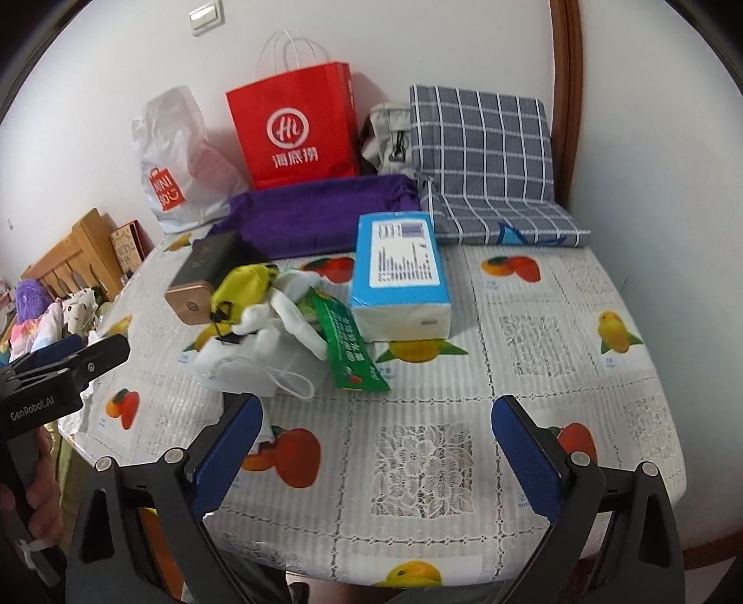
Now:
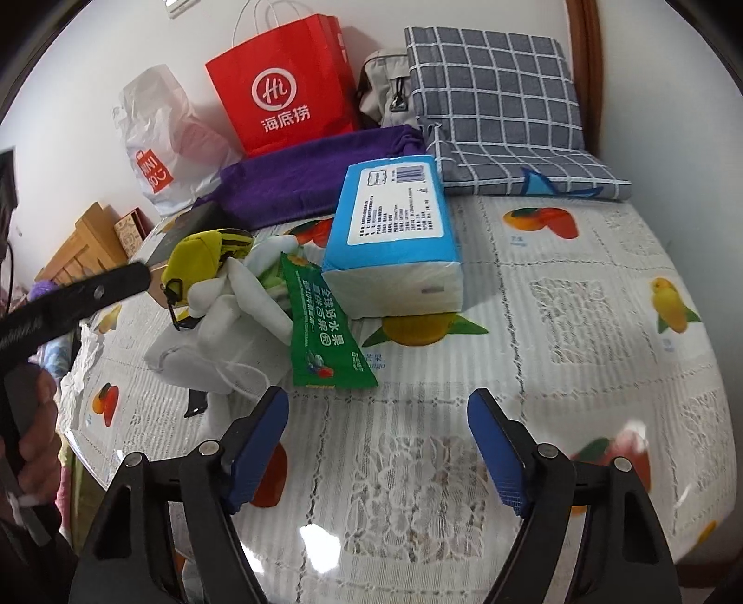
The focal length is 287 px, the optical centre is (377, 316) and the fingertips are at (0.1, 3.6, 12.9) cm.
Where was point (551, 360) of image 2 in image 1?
[514, 373]
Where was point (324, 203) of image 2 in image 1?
[334, 244]
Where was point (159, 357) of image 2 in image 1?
[211, 366]
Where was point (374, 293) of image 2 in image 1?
[386, 324]
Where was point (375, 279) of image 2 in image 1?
[389, 313]
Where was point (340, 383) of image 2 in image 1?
[366, 388]
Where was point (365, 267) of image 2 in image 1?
[384, 305]
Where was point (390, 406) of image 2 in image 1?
[399, 405]
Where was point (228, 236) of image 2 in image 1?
[270, 270]
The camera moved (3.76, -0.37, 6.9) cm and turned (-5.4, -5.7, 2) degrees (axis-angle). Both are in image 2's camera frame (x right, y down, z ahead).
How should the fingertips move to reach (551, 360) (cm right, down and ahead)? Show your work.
Same point in image 1: (514, 373)
Lens distortion: large, but it has little effect on this depth
Without the rotation = (514, 373) rotated by (5.4, 5.7, -2) degrees = (550, 342)
Parallax in y = 342 − 360 = -18 px
Pixels from centre = 342 − 316 = 26 px
Depth = (focal length × move down − pixels from centre × move ahead) / parallax = (287 × (-0.37) − 26 × 6.9) / (-18) = (-106.19 − 179.4) / (-18) = -285.59 / (-18) = 15.9 cm
Right of the camera ≈ 11.3 cm
Down from the camera ≈ 2.8 cm
From the fingertips = (right, down, depth) − fingertips = (11.3, 2.8, 15.9) − (0.1, 3.6, 12.9) = (11.2, -0.8, 3.0) cm
Would closing now pinch that exact spot? no
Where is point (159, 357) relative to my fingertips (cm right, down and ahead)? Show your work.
Same point in image 1: (211, 366)
Lens distortion: too large to triangulate
Depth by eye ≈ 15.7 cm
Right of the camera ≈ -15.3 cm
Down from the camera ≈ 2.9 cm
From the fingertips = (right, down, depth) − fingertips = (-15.3, 2.9, 15.7) − (0.1, 3.6, 12.9) = (-15.4, -0.7, 2.8) cm
Would closing now pinch that exact spot? no
